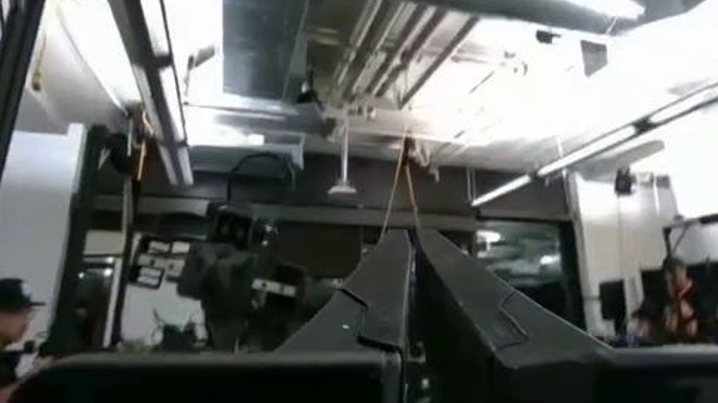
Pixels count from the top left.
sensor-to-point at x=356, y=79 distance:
4.0 meters
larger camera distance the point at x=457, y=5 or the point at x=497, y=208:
the point at x=497, y=208
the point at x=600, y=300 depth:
4.7 meters
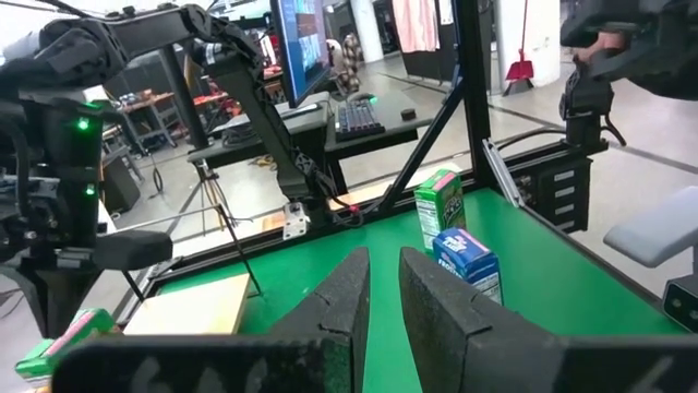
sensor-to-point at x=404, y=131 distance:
1.1 meters
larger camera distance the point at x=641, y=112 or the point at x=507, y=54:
the point at x=507, y=54
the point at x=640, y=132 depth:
2.7 meters
